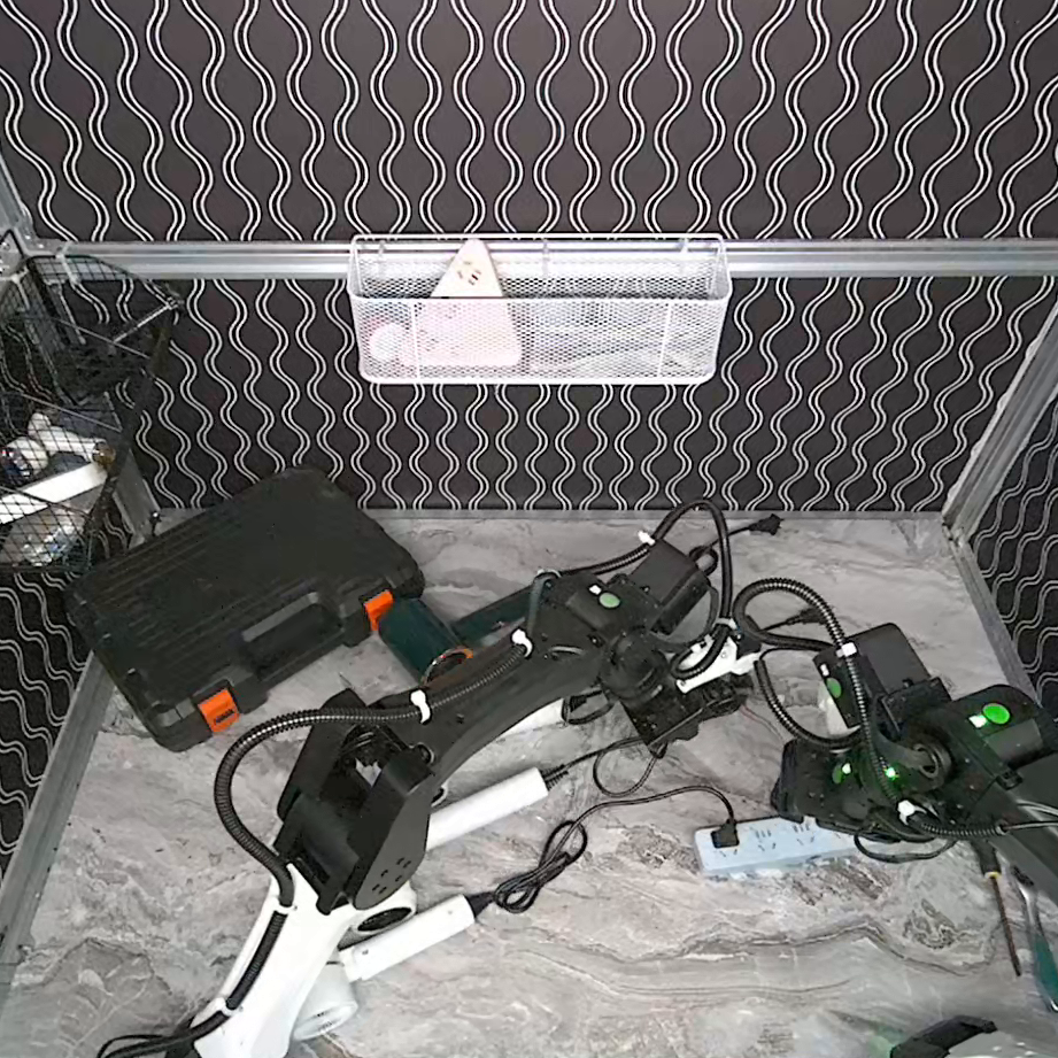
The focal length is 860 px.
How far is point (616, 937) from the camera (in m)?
0.864
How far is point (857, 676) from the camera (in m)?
0.621
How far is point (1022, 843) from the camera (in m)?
0.501
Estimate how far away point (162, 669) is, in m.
0.972
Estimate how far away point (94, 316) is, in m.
1.021
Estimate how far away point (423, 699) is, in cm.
56.1
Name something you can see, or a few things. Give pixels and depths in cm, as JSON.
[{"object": "white items in basket", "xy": [60, 475], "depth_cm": 77.9}, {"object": "black wire basket", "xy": [13, 460], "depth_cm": 85.2}, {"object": "black plastic tool case", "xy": [197, 618], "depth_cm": 102.9}, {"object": "pink triangular card", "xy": [468, 314], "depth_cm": 93.3}]
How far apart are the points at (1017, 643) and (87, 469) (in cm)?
113.8
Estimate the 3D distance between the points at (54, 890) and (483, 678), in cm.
59.8
